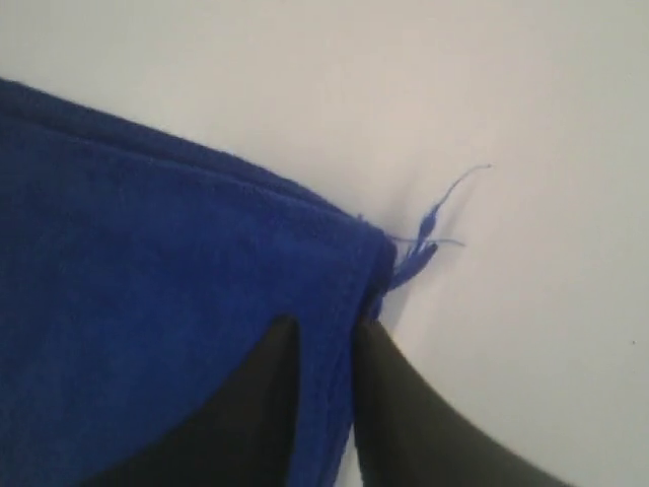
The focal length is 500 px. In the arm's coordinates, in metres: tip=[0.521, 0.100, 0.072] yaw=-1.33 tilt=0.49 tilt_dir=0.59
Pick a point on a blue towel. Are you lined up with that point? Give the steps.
Blue towel: pixel (152, 284)
Where the gripper would land: (344, 331)
Error right in the image ≈ -0.068 m
Error up in the image ≈ 0.014 m
Image right, in the arm's axes = (cos(yaw), sin(yaw)) = (cos(-1.33), sin(-1.33)) = (0.238, -0.971)
Image up, in the arm's axes = (-sin(yaw), cos(yaw)) = (0.971, 0.238)
Move = error right · image right + error up · image up = -0.068 · (0.238, -0.971) + 0.014 · (0.971, 0.238) = (-0.003, 0.069) m
New position = tip + move = (0.521, 0.100) + (-0.003, 0.069) = (0.518, 0.169) m
Distance to move = √((-0.003)² + 0.069²) = 0.069 m
Lined up (within 0.02 m)? 0.069 ≥ 0.02, so no
